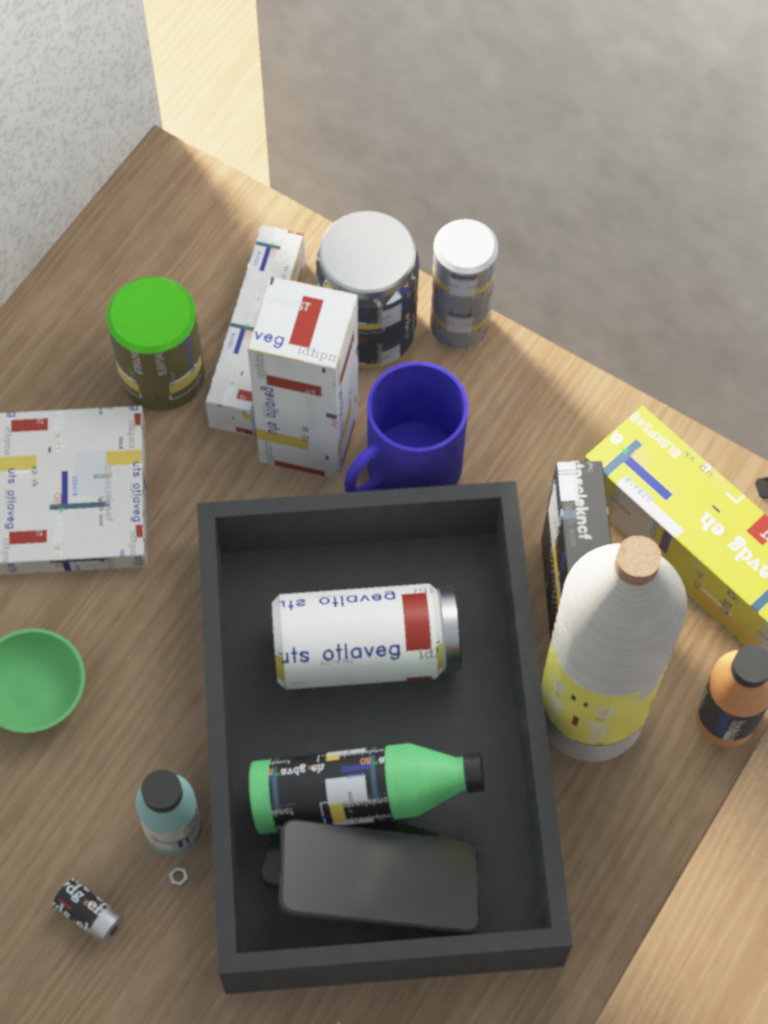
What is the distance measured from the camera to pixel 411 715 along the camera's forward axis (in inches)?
62.74

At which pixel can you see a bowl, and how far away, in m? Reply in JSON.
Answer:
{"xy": [38, 680], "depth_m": 1.603}

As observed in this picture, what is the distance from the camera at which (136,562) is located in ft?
5.381

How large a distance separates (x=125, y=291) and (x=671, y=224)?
53.7cm

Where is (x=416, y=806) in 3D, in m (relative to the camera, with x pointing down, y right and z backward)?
(0.224, 0.025, -1.495)

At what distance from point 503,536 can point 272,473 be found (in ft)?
0.715

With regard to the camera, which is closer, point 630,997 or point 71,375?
point 71,375

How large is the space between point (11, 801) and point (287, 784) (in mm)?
232

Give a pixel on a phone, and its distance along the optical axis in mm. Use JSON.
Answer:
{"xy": [378, 877], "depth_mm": 1493}

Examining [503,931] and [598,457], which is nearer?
[503,931]

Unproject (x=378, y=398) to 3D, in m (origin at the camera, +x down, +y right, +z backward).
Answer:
(-0.094, -0.005, -1.630)

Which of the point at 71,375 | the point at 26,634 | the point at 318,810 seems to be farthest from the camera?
the point at 71,375

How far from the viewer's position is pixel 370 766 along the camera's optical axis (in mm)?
1496

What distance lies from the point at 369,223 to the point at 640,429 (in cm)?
28.4

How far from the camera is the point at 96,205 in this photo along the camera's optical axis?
180.2 cm

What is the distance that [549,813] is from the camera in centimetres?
148.6

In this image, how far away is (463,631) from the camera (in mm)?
1625

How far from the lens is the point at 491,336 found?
1747mm

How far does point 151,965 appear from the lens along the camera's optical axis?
59.45 inches
